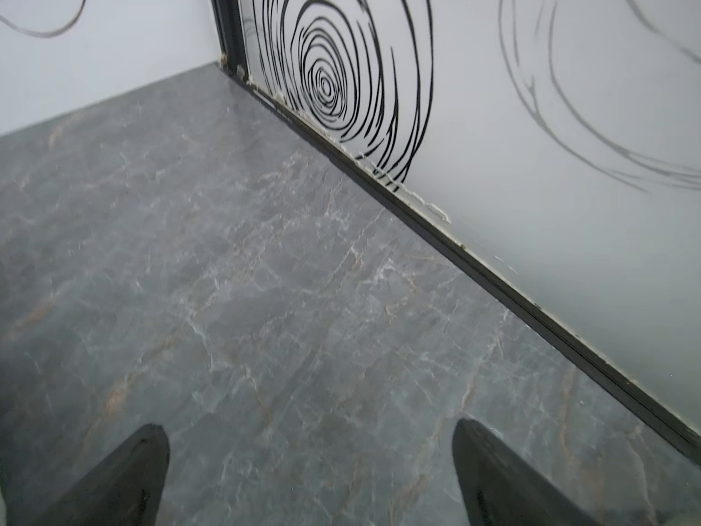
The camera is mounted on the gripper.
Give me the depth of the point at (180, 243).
Maybe 9.8 inches.
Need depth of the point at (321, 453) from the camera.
About 7.0 inches.
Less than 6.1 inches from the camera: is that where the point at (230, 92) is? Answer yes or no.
No
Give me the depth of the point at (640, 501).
Its depth is about 7.4 inches.
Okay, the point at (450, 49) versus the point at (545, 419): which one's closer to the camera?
The point at (545, 419) is closer to the camera.
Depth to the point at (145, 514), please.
About 3.0 inches from the camera.
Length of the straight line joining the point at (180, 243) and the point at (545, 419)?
Around 11.4 inches.
